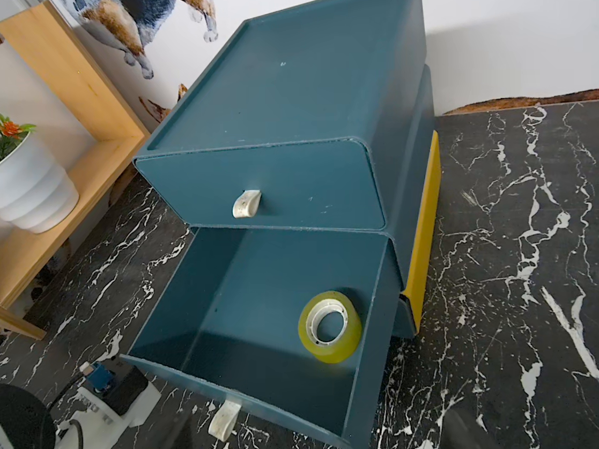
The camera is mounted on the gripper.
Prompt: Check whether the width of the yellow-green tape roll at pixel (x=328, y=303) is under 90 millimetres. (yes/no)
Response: Yes.

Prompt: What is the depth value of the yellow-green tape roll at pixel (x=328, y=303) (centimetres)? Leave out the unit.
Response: 29.4

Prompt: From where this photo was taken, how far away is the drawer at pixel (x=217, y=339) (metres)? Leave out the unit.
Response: 0.329

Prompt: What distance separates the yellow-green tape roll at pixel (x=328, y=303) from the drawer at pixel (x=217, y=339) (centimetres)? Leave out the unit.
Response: 11.3

